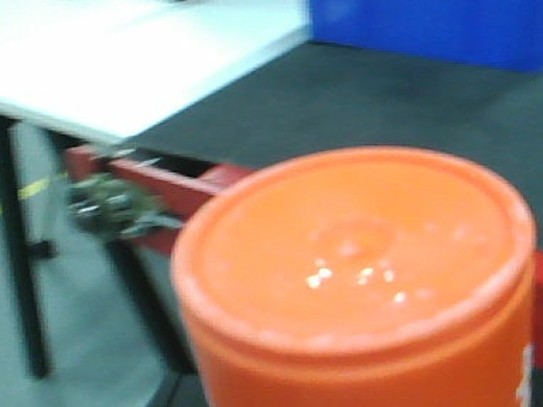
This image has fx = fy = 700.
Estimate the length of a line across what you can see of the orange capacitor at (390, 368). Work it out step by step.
Real size ≈ 4.1 cm
Endpoints: (198, 368), (530, 368)
Size in pixels = 530 − 198 = 332 px
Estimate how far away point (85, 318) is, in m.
1.999
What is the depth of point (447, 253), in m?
0.087
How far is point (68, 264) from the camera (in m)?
2.217
